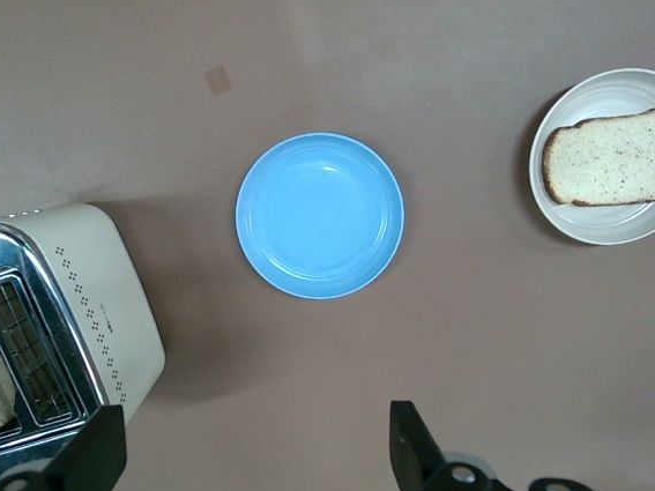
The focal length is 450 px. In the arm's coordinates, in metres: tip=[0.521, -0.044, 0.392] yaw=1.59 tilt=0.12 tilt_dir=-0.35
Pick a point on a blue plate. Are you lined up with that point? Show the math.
Blue plate: at (320, 203)
Going straight down, the gripper lands at: (294, 228)
Error right in the picture ≈ 0.032 m
Error up in the picture ≈ 0.030 m
Picture right, in the arm's axes = (cos(yaw), sin(yaw)) = (cos(1.59), sin(1.59)) = (-0.019, 1.000)
Picture up, in the arm's axes = (-sin(yaw), cos(yaw)) = (-1.000, -0.019)
Move = error right × picture right + error up × picture up = 0.032 × (-0.019, 1.000) + 0.030 × (-1.000, -0.019) = (-0.031, 0.031) m
Target = tip + move = (0.521, -0.044) + (-0.031, 0.031) = (0.490, -0.013) m
Length of the move = √((-0.031)² + 0.031²) = 0.044 m
Lined up (within 0.02 m)? 0.044 ≥ 0.02, so no
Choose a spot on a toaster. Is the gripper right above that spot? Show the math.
Toaster: at (45, 279)
Going straight down, the gripper lands at: (294, 228)
Error right in the picture ≈ -0.213 m
Error up in the picture ≈ -0.011 m
Picture right, in the arm's axes = (cos(yaw), sin(yaw)) = (cos(1.59), sin(1.59)) = (-0.019, 1.000)
Picture up, in the arm's axes = (-sin(yaw), cos(yaw)) = (-1.000, -0.019)
Move = error right × picture right + error up × picture up = -0.213 × (-0.019, 1.000) + (-0.011) × (-1.000, -0.019) = (0.015, -0.213) m
Target = tip + move = (0.521, -0.044) + (0.015, -0.213) = (0.536, -0.257) m
Length of the move = √(0.015² + (-0.213)²) = 0.214 m
Lined up (within 0.02 m)? 0.214 ≥ 0.02, so no
